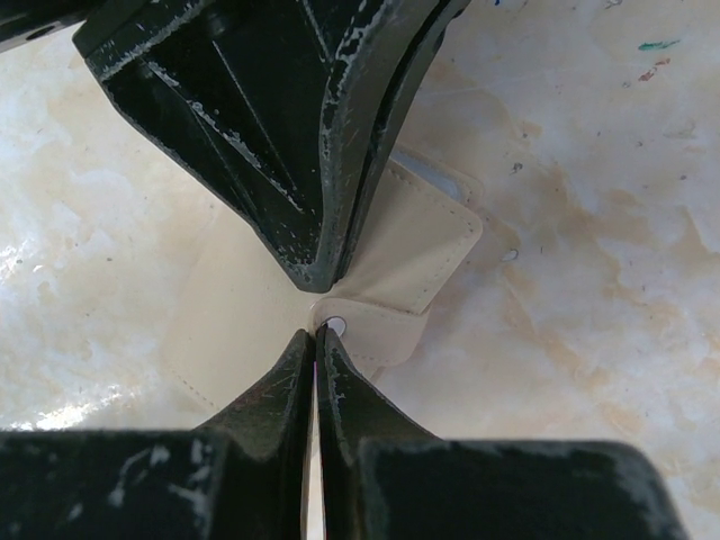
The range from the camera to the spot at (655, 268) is 17.4 centimeters.
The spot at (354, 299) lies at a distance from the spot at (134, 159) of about 10.0 centimeters.
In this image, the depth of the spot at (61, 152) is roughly 17.7 centimeters.
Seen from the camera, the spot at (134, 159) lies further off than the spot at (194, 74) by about 8.0 centimeters.
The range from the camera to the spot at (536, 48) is 15.9 centimeters.
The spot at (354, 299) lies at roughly 15.0 centimeters from the camera.
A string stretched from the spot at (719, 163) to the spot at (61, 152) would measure 23.1 centimeters.
